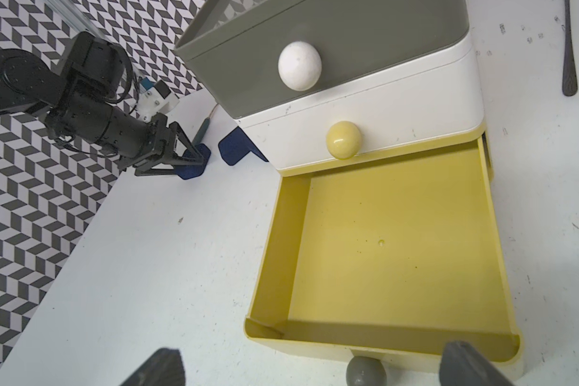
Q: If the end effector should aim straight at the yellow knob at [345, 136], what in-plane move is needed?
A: To line the gripper up with the yellow knob at [345, 136], it should move 0.035 m right and 0.003 m up.
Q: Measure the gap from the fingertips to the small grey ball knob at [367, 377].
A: The Euclidean distance from the gripper fingertips to the small grey ball knob at [367, 377] is 0.150 m.
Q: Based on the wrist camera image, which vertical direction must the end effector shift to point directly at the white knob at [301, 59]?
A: Aiming the end effector at the white knob at [301, 59] requires, in the camera image, a move up.
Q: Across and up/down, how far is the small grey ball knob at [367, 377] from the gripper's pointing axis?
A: To line the gripper up with the small grey ball knob at [367, 377] in its own frame, it should move 0.045 m right and 0.123 m down.
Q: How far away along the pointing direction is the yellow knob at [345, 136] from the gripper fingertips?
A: Depth-wise, along the approach, the yellow knob at [345, 136] lies in front of the fingers by 0.170 m.
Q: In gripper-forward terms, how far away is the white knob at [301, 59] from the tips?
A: For the fingertips to be even with the white knob at [301, 59], the arm must advance 0.145 m.
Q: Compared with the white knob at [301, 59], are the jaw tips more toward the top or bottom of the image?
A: The jaw tips are nearer the bottom of the image than the white knob at [301, 59].
